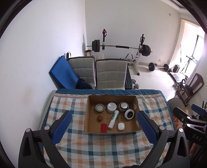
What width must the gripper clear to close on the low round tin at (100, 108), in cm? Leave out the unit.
5.8
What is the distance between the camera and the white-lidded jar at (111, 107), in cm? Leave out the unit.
49.8
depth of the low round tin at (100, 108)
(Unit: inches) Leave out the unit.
19.8
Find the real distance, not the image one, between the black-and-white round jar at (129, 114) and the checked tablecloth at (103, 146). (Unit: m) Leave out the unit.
0.246
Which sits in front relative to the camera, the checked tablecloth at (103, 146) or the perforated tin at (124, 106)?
checked tablecloth
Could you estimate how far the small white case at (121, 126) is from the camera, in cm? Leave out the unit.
42.0
